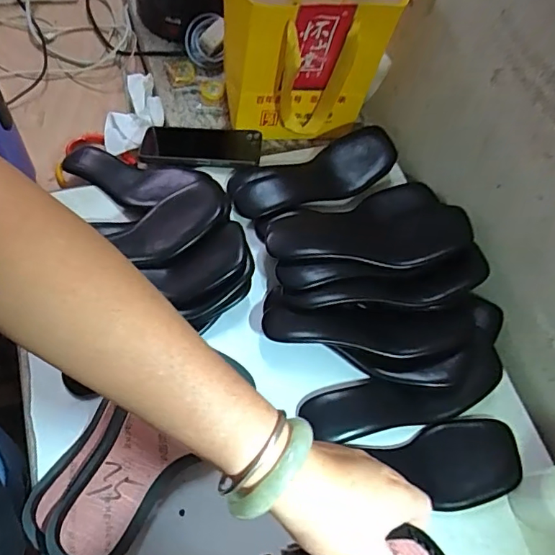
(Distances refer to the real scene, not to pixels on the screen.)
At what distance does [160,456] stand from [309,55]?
497 mm

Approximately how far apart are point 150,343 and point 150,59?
646 millimetres

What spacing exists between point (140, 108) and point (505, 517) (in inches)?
26.53

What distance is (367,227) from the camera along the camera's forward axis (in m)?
0.60

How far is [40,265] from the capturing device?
22.7cm

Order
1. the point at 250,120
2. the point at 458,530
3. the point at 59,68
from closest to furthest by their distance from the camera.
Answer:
the point at 458,530, the point at 250,120, the point at 59,68

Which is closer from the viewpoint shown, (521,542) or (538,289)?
(521,542)

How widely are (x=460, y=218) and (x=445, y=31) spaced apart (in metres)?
0.22

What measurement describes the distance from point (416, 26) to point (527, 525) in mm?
573

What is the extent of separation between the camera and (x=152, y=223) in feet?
1.77

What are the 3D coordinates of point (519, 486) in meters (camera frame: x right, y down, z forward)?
(0.233, 0.208, 0.514)

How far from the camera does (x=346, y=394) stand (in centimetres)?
53.5

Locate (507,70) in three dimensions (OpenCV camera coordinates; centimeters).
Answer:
(22.6, -20.7, 55.3)

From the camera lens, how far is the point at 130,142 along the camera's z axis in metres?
0.70

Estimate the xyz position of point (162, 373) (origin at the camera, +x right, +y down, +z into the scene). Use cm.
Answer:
(-6.2, 5.1, 25.3)

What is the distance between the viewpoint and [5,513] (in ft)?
1.22

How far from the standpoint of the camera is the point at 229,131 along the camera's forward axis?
70.2 centimetres

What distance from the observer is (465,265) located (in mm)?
564

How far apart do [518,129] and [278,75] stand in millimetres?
275

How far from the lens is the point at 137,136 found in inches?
28.24

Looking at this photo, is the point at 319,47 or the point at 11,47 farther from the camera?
the point at 11,47

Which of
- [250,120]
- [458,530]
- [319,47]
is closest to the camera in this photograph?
[458,530]

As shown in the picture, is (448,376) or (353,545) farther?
(448,376)
